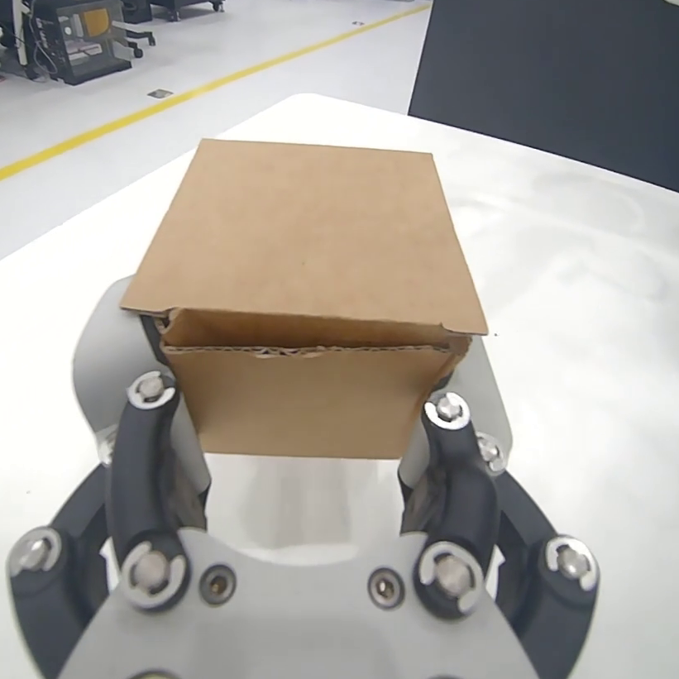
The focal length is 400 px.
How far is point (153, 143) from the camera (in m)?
1.855
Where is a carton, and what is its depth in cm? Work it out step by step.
Location: (308, 298)
Opposite edges: (124, 292), (481, 309)
Apparent span = √((481 - 124)² + (309 - 292)²) = 357 px
Physical span ≈ 8.5 cm
Depth = focal length × physical span / apparent span = 400 × 8.5 / 357 = 9.5 cm
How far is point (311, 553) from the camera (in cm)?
17.5
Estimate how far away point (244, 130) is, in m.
0.468
